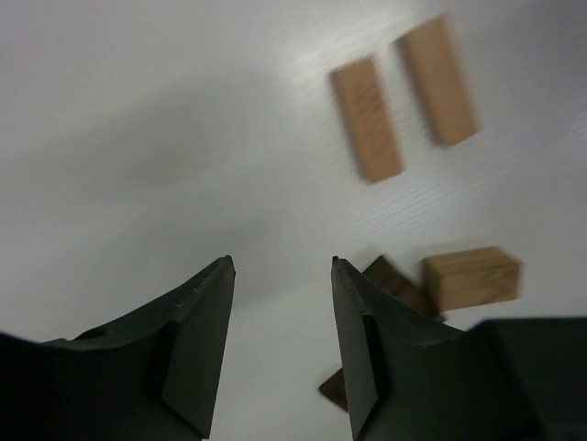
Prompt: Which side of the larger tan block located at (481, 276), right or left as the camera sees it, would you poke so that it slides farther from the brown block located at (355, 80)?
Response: Left.

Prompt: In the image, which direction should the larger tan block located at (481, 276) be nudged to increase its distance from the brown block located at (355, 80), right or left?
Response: Right.

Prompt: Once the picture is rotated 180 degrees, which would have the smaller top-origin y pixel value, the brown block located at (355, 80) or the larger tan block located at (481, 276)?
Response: The larger tan block.

